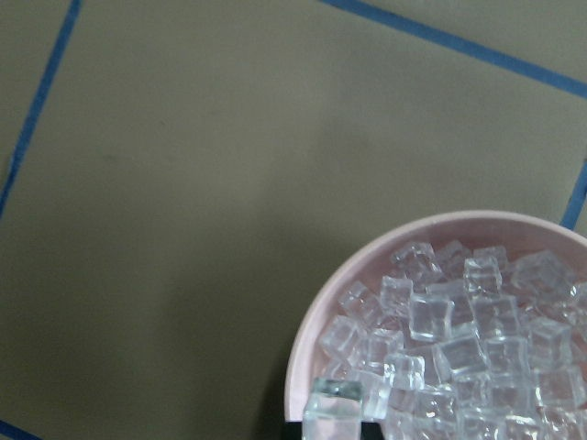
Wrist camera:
the spot at pixel (201, 297) camera range: 12.8 inches
the spot at pixel (37, 208) camera range: 13.2 inches
the spot at pixel (201, 66) range from camera: 12.9 inches
